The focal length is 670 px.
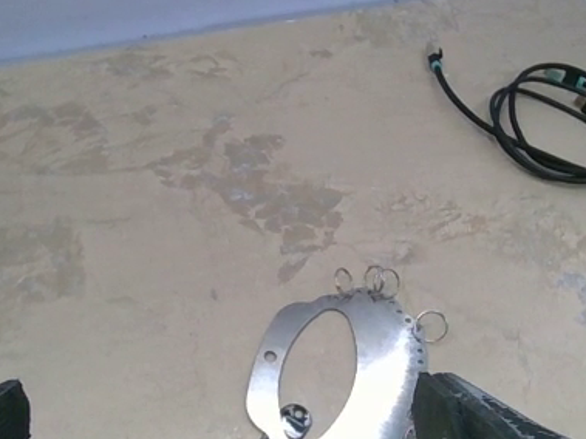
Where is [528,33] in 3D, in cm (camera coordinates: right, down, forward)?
(27.9, -22.0, 82.2)

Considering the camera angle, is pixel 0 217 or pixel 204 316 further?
pixel 0 217

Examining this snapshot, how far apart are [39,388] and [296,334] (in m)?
0.182

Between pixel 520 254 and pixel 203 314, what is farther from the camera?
pixel 520 254

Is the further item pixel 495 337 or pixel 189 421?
pixel 495 337

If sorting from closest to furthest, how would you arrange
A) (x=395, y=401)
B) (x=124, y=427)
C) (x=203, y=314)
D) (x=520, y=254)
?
(x=124, y=427)
(x=395, y=401)
(x=203, y=314)
(x=520, y=254)

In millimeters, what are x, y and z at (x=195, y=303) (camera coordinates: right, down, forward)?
(-73, 63, 490)

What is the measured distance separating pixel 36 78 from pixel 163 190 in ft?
0.655

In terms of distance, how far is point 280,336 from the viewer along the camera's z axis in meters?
0.481

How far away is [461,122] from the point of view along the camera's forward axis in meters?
0.684

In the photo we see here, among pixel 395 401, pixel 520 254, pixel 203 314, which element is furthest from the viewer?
pixel 520 254

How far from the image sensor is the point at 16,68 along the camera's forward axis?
2.156 ft

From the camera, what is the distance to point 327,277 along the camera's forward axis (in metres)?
0.524

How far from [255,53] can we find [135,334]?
0.372 m

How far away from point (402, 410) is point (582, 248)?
243 millimetres

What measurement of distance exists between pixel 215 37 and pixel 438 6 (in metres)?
0.288

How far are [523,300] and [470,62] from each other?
1.080 ft

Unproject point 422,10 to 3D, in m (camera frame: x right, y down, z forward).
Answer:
(0.155, -0.250, 0.827)

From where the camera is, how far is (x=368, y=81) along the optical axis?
28.05 inches

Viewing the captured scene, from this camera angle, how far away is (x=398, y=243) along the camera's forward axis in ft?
1.837

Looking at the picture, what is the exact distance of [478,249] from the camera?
22.28 inches

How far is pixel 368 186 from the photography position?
1.975 ft

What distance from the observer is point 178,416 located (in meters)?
0.427
